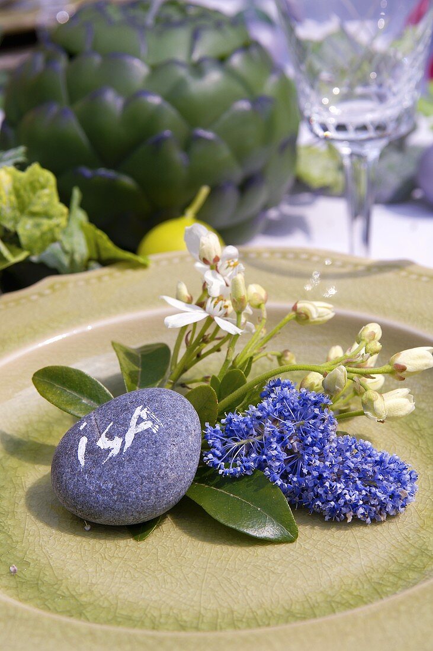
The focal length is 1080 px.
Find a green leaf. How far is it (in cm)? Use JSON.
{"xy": [244, 505], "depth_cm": 38.2}
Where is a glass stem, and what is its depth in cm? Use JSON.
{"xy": [359, 191], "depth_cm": 62.5}
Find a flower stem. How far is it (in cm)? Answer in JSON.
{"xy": [266, 377], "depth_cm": 39.2}
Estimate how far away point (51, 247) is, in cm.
55.8
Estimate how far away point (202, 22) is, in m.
0.617
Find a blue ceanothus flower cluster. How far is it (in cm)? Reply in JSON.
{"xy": [311, 457], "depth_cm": 38.2}
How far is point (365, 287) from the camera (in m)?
0.509
